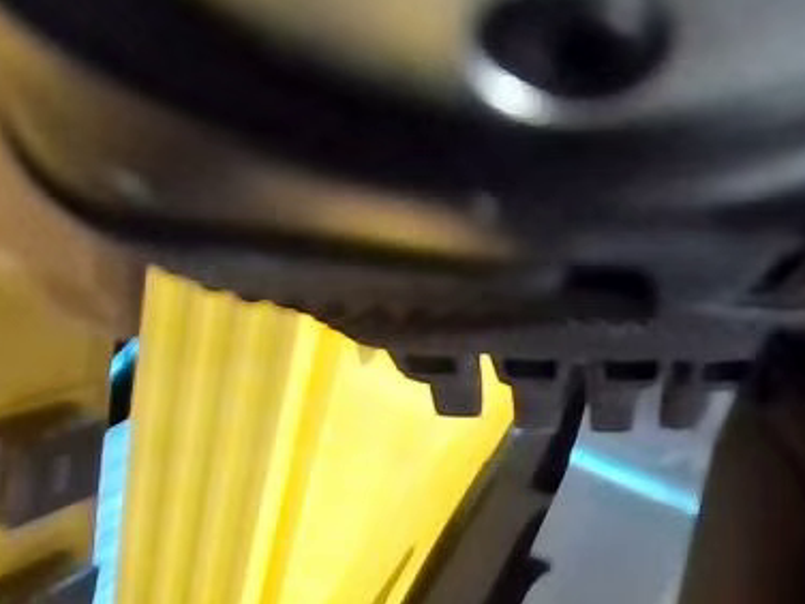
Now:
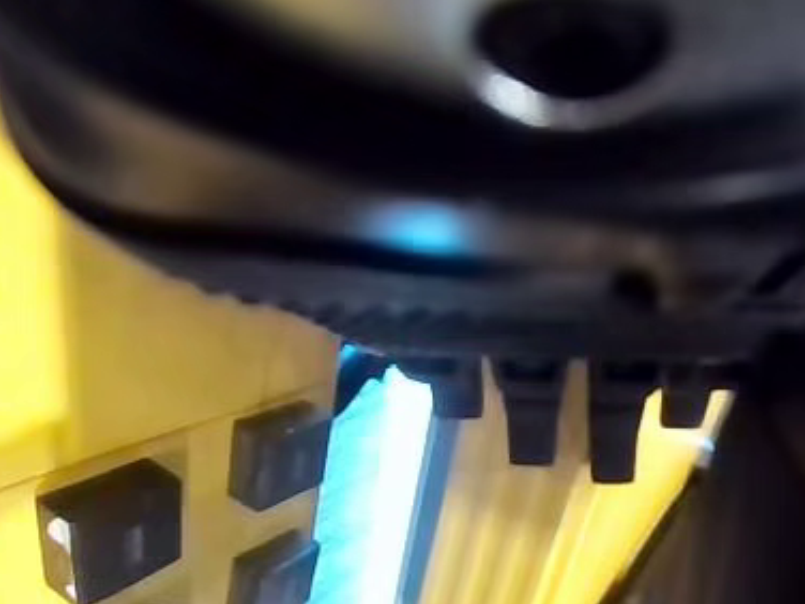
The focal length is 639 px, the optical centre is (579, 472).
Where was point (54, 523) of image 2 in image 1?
out of view
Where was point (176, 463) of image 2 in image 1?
out of view
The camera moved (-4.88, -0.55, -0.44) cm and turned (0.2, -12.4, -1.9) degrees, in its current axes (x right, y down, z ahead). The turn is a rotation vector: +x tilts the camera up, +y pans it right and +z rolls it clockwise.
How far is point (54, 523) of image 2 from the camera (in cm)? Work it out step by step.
In image 1: out of view, so can't triangulate
Estimated depth ≈ 62.9 cm
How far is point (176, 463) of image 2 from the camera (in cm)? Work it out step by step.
In image 1: out of view, so can't triangulate
Estimated depth ≈ 74.1 cm
